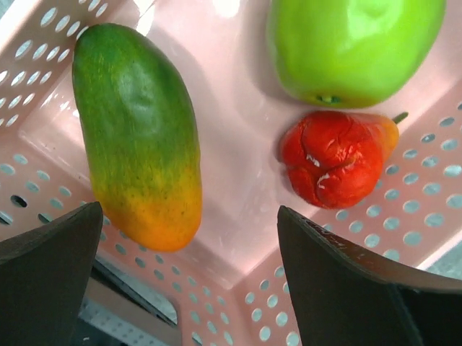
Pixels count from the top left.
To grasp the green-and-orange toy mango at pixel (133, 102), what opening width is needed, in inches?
The breadth of the green-and-orange toy mango at pixel (133, 102) is about 2.1 inches.
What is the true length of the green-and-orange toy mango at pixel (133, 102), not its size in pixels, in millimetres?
Judging from the image, the green-and-orange toy mango at pixel (133, 102) is about 112 millimetres long.
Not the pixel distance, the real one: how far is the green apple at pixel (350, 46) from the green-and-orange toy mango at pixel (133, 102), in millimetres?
The distance from the green apple at pixel (350, 46) to the green-and-orange toy mango at pixel (133, 102) is 92 millimetres.
